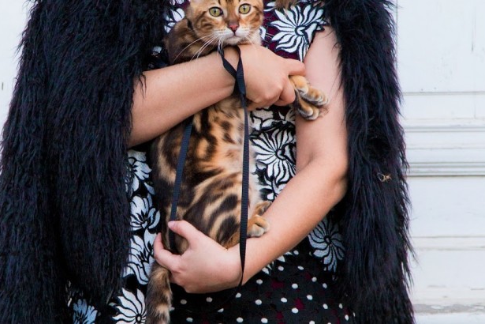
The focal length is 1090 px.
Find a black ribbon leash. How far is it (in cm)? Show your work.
Pixel: (244, 176)
Edges: (206, 311), (234, 46)
Size in the image = √((234 - 206)² + (311 - 46)²) = 266 px
True size ≈ 40.0 cm
Depth = focal length × true size / size in the image = 1090 × 40.0 / 266 = 163.9 cm
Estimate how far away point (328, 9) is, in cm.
176.3
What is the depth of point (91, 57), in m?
1.681
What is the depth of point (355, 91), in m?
1.721
